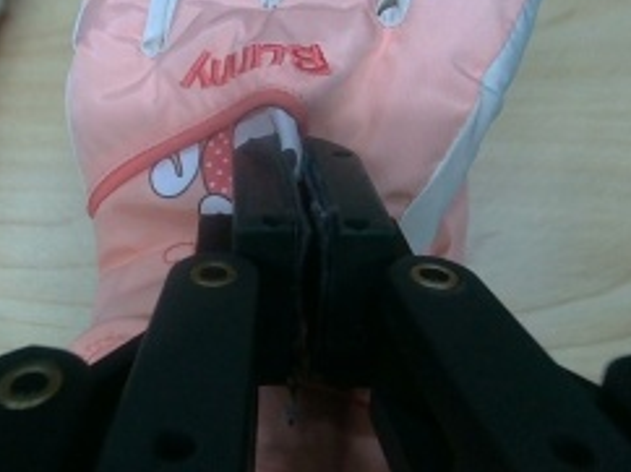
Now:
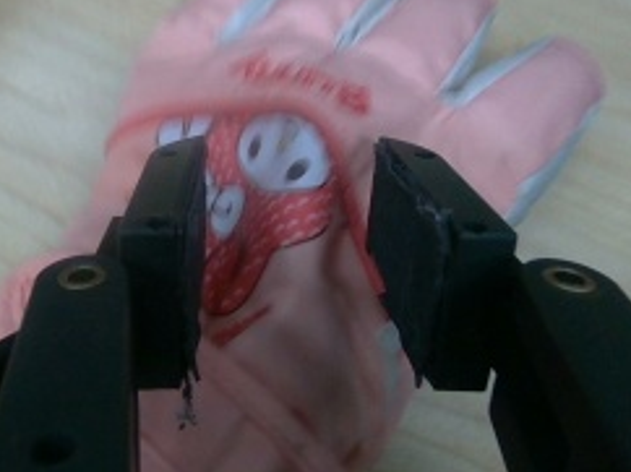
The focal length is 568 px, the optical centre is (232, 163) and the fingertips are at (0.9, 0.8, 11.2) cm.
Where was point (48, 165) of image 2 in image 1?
[74, 269]
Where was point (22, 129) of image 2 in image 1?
[39, 249]
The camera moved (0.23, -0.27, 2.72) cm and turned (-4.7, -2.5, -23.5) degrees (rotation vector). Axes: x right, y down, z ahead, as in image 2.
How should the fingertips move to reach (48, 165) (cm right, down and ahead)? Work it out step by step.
Same point in image 1: (74, 269)
Lens distortion: small
Corrected for the turn = (74, 269) rotated by (4.7, 2.5, 23.5) degrees = (82, 157)
Parallax in x = 82 - 48 = 34 px
Pixels from centre = 82 - 232 = -150 px
Depth = (focal length · move right - pixels from centre · move ahead) / parallax = (568 · 0.23 - (-150) · 2.72) / 34 = (130.64 - (-408)) / 34 = 538.64 / 34 = 15.8 cm
Right of the camera = (x - centre x) · depth / focal length = (48 - 232) · 15.8 / 568 = -5.1 cm
Down from the camera = (y - centre y) · depth / focal length = (165 - 163) · 15.8 / 568 = 0.1 cm
Offset = (right, down, depth) - fingertips = (-5.1, 0.1, 15.8) - (0.9, 0.8, 11.2) = (-6.0, -0.7, 4.6) cm
If I closed now, would that point be between the fingertips? no
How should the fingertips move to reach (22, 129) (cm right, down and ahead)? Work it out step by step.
Same point in image 1: (39, 249)
Lens distortion: small
Corrected for the turn = (39, 249) rotated by (4.7, 2.5, 23.5) degrees = (58, 125)
Parallax in x = 58 - 22 = 36 px
Pixels from centre = 58 - 232 = -174 px
Depth = (focal length · move right - pixels from centre · move ahead) / parallax = (568 · 0.23 - (-174) · 2.72) / 36 = (130.64 - (-473.28)) / 36 = 603.92 / 36 = 16.8 cm
Right of the camera = (x - centre x) · depth / focal length = (22 - 232) · 16.8 / 568 = -6.2 cm
Down from the camera = (y - centre y) · depth / focal length = (129 - 163) · 16.8 / 568 = -1.0 cm
Offset = (right, down, depth) - fingertips = (-6.2, -1.0, 16.8) - (0.9, 0.8, 11.2) = (-7.1, -1.8, 5.6) cm
If I closed now, would that point be between the fingertips? no
